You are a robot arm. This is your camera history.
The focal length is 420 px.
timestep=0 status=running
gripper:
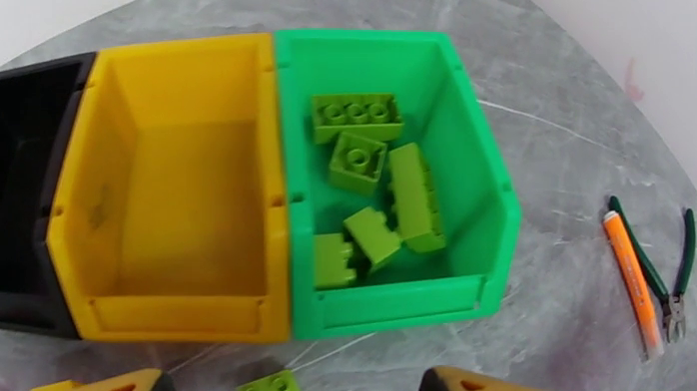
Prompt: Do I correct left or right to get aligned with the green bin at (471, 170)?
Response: right

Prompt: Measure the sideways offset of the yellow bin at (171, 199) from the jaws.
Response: left 0.089 meters

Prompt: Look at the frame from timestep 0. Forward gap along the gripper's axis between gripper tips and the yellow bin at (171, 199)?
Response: 0.187 meters

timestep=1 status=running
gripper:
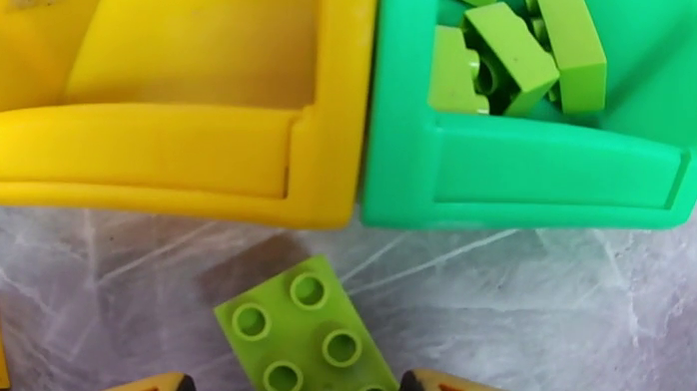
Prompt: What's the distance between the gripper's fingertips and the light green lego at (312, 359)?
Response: 0.008 meters

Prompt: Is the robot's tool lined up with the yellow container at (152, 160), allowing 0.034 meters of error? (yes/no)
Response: no

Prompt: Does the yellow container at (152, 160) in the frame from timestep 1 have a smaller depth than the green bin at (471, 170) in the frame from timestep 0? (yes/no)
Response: yes

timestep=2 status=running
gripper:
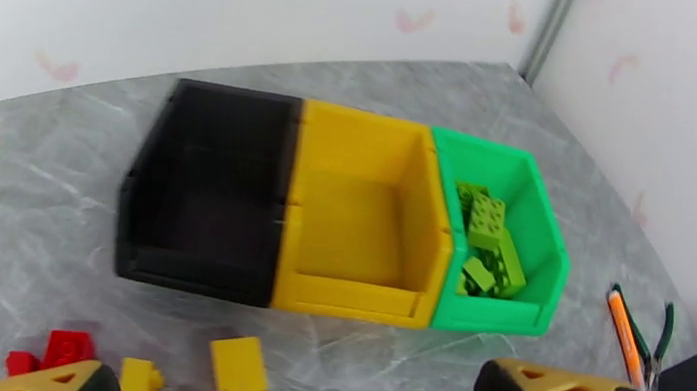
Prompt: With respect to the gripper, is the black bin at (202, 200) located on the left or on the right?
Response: left

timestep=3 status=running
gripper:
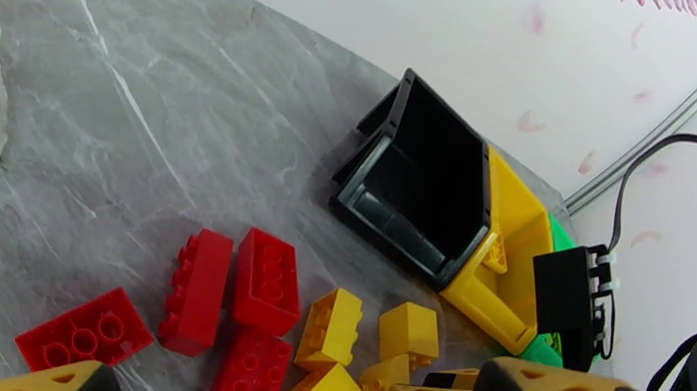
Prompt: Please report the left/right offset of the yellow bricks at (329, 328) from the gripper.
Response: right 0.016 meters

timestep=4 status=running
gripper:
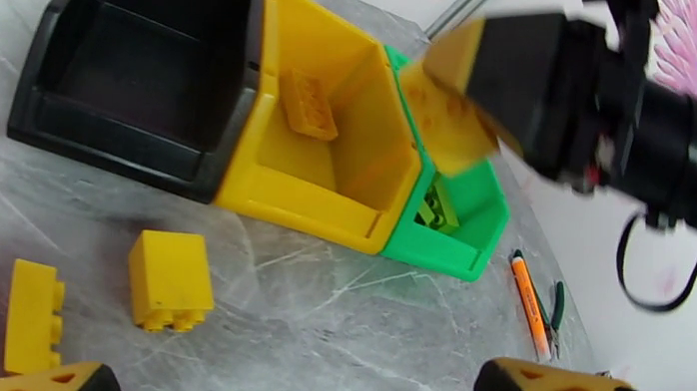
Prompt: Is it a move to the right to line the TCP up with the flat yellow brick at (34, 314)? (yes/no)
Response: no

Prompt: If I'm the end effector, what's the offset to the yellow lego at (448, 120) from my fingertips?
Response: right 0.061 meters, up 0.031 meters, forward 0.103 meters

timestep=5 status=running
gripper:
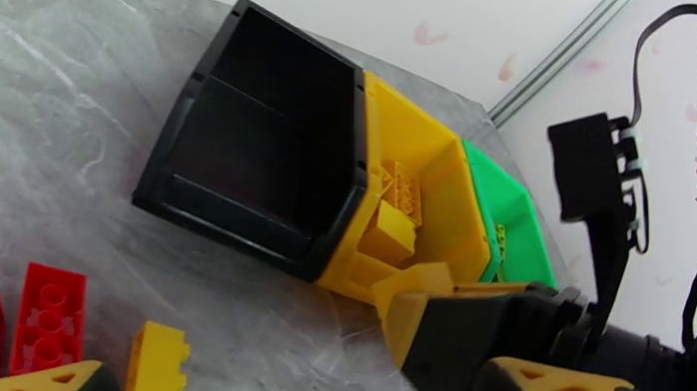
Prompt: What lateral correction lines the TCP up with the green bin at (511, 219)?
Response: right 0.231 meters

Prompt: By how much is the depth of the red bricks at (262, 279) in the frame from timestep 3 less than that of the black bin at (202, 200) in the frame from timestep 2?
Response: 0.147 meters

